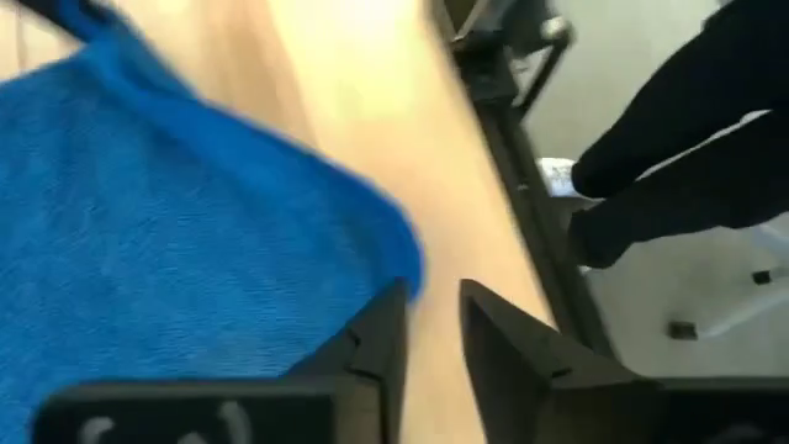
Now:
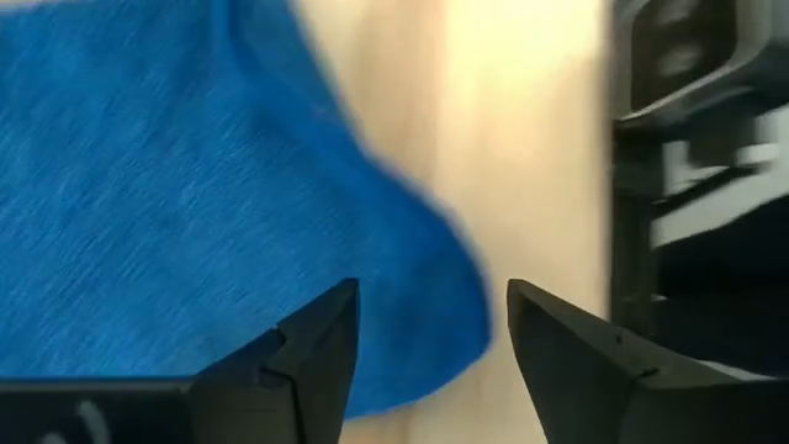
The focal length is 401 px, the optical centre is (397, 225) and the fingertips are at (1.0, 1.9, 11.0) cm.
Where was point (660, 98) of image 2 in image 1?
[469, 13]
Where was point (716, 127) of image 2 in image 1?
[524, 19]
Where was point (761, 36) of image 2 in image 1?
out of view
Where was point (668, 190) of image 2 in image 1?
[519, 87]
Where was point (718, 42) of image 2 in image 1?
out of view
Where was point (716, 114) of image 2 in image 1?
[517, 8]
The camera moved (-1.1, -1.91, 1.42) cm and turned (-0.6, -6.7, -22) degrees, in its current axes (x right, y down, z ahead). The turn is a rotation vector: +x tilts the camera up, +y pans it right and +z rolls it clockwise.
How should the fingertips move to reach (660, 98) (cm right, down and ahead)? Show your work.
Match in image 1: (469, 13)
Lens distortion: small
Corrected for the turn = (469, 13) rotated by (0.6, 6.7, 22) degrees = (598, 53)
Parallax in x = 598 - 660 = -62 px
Pixels from centre = 598 - 397 = 201 px
Depth = (focal length * move right - pixels from centre * move ahead) / parallax = (401 * (-1.1) - 201 * 1.42) / (-62) = (-441.1 - 285.42) / (-62) = -726.52 / (-62) = 11.7 cm
Right of the camera ~ 7.8 cm
Down from the camera ~ -3.8 cm
Offset = (right, down, depth) - fingertips = (7.8, -3.8, 11.7) - (1.0, 1.9, 11.0) = (6.8, -5.7, 0.7) cm
Would the fingertips close on that exact spot? no
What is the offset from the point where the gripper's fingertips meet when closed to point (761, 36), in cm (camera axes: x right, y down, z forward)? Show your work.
Match in image 1: out of view, so can't triangulate
Depth ~ 10.0 cm
Right of the camera ~ 9.2 cm
Down from the camera ~ -4.8 cm
Offset = (right, down, depth) - fingertips = (9.2, -4.8, 10.0) - (1.0, 1.9, 11.0) = (8.2, -6.7, -1.0) cm
Would the fingertips close on that exact spot? no
